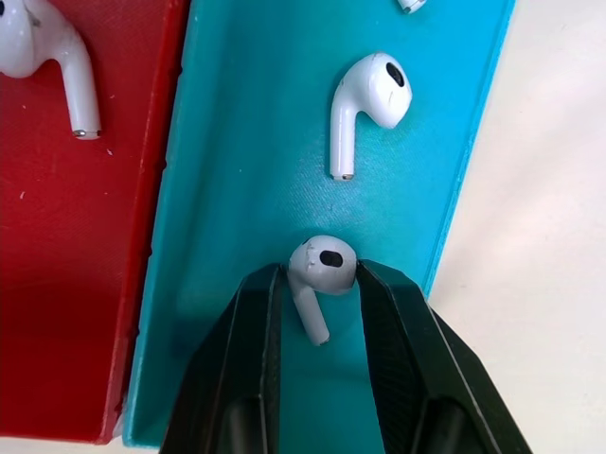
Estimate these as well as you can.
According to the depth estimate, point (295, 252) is 4.1 in from the camera.
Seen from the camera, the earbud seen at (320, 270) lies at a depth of 3.6 in.
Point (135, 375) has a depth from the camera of 3.2 in.
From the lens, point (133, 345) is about 3.3 in away.
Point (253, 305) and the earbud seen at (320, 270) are 1.0 in apart.
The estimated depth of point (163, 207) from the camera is 3.1 in.
